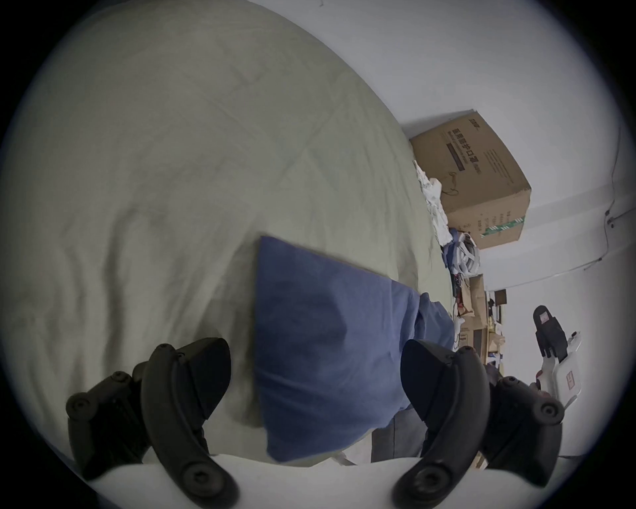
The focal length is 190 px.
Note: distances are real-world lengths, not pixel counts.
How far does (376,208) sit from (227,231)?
227mm

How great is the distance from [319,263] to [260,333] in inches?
2.80

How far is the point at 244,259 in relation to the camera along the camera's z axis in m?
0.12

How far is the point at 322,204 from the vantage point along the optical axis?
18.7 centimetres

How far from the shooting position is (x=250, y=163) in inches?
5.36

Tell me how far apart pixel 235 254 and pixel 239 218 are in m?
0.03

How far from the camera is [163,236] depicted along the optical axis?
3.29 inches

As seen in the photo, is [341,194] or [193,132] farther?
[341,194]

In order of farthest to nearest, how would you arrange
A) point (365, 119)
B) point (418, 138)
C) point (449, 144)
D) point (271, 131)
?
point (418, 138), point (449, 144), point (365, 119), point (271, 131)

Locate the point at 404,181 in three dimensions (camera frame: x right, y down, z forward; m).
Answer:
(0.236, -0.203, 0.456)

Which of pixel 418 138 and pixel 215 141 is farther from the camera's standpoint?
pixel 418 138

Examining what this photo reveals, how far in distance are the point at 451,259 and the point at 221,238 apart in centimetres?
91.0

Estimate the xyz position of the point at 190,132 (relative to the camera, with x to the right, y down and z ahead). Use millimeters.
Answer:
(-97, -94, 101)

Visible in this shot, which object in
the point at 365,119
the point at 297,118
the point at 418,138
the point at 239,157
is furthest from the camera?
the point at 418,138

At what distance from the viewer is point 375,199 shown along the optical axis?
0.922 feet

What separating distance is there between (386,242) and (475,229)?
81.4 centimetres

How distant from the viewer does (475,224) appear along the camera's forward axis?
2.234ft

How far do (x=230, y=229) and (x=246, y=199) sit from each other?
27mm

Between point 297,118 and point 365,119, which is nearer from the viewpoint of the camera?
point 297,118

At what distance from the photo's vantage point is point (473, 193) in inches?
23.43

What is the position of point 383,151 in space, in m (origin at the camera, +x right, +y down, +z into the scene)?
(0.155, -0.246, 0.389)

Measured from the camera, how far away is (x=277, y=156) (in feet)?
0.52

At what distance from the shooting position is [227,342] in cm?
9.8
